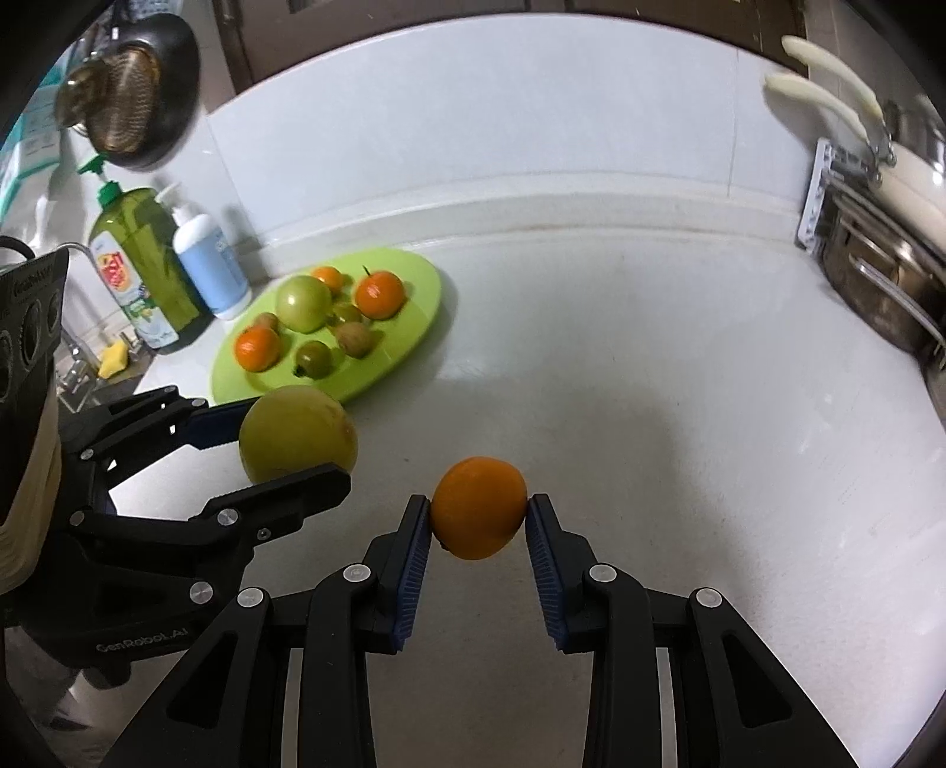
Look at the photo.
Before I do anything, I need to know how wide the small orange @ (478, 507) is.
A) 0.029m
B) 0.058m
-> A) 0.029m
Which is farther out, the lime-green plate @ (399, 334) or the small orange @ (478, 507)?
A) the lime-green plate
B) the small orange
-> A) the lime-green plate
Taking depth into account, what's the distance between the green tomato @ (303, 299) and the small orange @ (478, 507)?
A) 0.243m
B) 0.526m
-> A) 0.243m
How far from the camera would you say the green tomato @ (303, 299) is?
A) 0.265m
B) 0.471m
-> A) 0.265m
